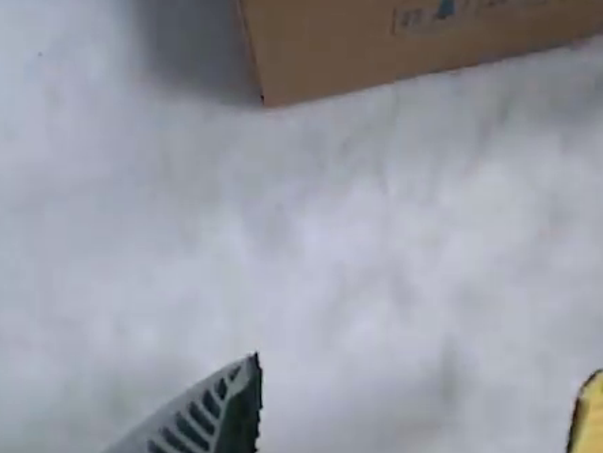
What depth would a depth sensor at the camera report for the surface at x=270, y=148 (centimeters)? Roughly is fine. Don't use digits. Eighteen centimetres
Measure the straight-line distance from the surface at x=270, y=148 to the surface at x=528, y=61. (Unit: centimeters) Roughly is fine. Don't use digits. Eight centimetres
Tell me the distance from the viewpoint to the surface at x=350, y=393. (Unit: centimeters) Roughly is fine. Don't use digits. Fifteen centimetres
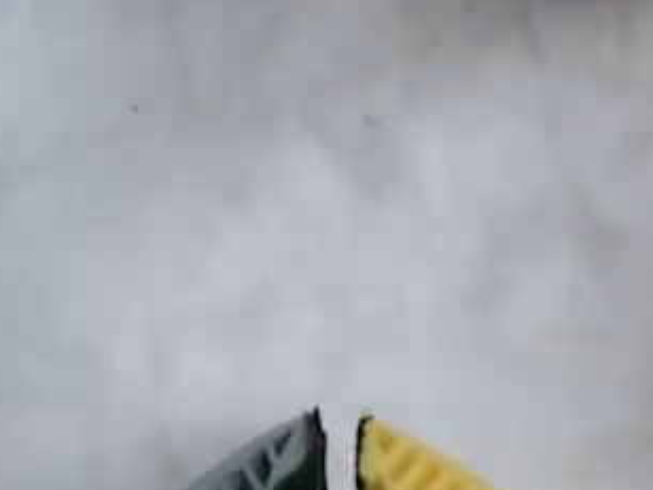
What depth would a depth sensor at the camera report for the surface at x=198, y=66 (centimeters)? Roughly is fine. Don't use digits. Eighteen centimetres
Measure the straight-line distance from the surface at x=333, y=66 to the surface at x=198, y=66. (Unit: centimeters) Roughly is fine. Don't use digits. Three centimetres
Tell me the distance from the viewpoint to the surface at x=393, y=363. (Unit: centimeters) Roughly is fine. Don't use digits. Sixteen centimetres
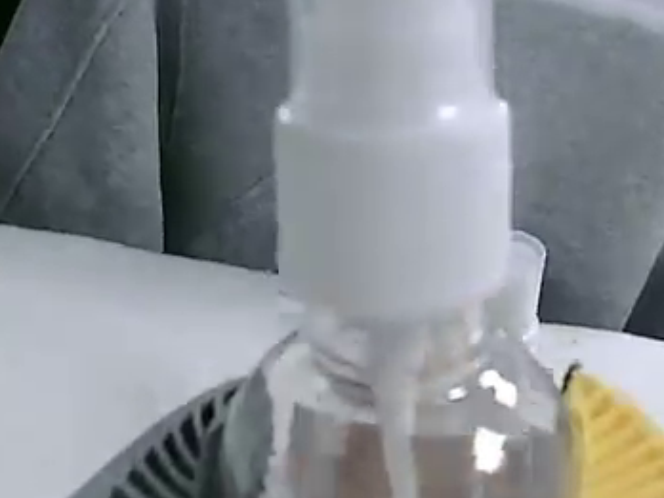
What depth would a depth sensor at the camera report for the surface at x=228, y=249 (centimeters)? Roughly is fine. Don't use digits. Fifty-five centimetres
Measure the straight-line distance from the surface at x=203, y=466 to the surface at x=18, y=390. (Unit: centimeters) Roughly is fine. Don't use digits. Twenty-seven centimetres
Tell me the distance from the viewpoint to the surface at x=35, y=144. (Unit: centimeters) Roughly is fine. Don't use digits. Fifty-two centimetres
